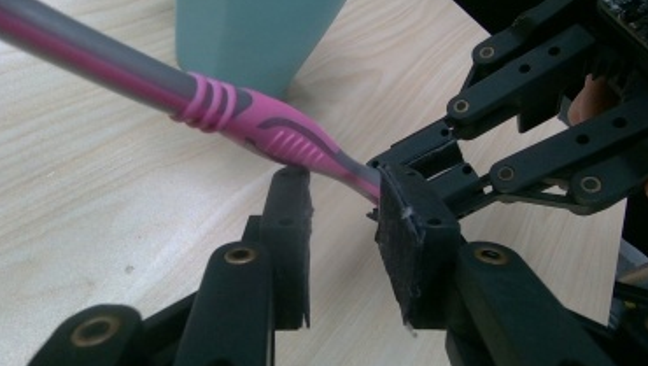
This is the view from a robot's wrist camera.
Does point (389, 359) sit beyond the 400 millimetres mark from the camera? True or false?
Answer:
False
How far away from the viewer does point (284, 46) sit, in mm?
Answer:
~181 millimetres
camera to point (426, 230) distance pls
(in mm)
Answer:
~71 millimetres
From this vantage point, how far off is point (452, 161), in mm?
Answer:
~143 millimetres
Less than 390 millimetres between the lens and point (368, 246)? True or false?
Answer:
True
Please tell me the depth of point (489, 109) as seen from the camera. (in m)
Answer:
~0.136 metres
